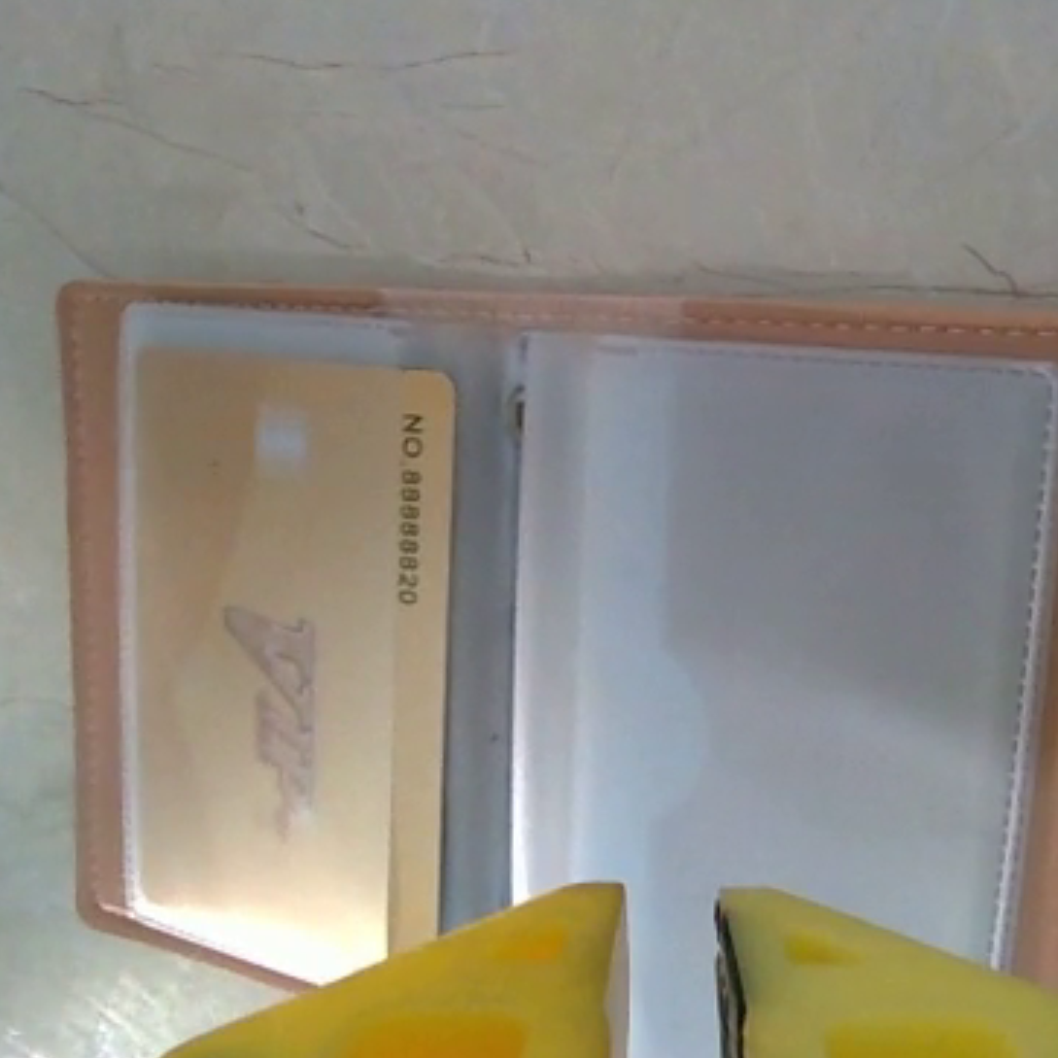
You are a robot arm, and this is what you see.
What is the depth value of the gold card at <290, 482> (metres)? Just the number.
0.158
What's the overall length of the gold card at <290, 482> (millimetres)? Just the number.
91
